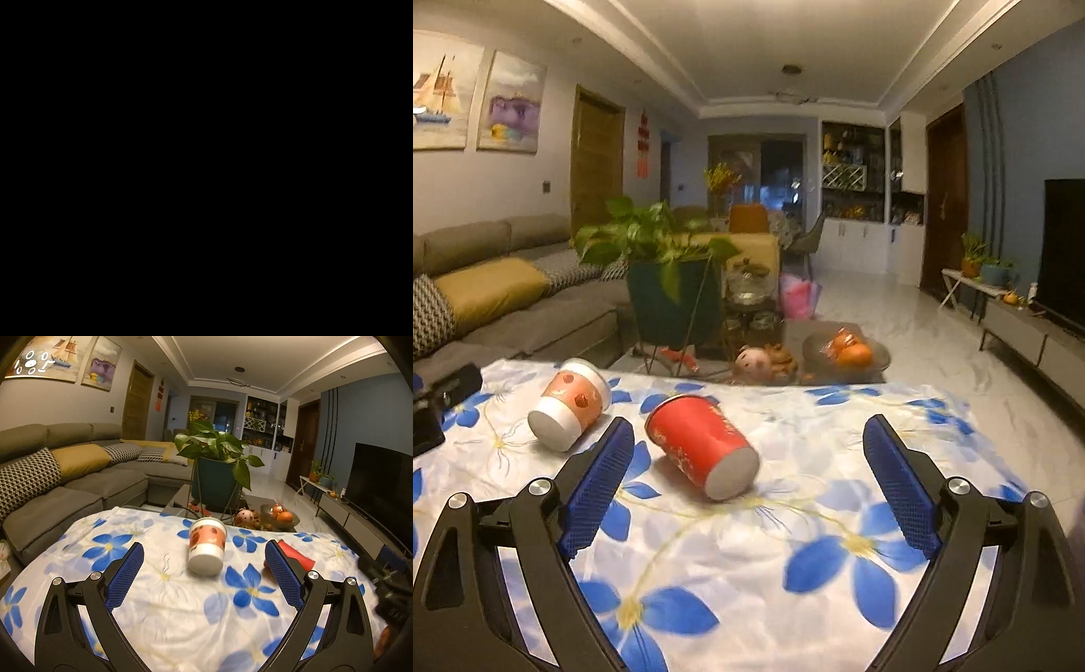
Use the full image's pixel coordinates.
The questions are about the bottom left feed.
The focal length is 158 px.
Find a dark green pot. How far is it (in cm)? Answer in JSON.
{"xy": [220, 475], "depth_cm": 47.2}
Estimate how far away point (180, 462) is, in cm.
184.0
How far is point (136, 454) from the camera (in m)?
1.86
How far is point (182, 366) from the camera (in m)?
2.82
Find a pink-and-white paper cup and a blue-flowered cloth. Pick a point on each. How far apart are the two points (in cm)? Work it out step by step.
Pink-and-white paper cup: pixel (207, 546), depth ~ 22.6 cm
Blue-flowered cloth: pixel (165, 605), depth ~ 16.1 cm
Gap across the image ~ 8.2 cm
Depth gap = 22.6 - 16.1 = 6.5 cm
Straight-line distance = sqrt(gap across the image**2 + depth gap**2) = sqrt(8.2**2 + 6.5**2) = 10.5 cm
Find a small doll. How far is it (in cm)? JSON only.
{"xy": [245, 516], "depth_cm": 61.8}
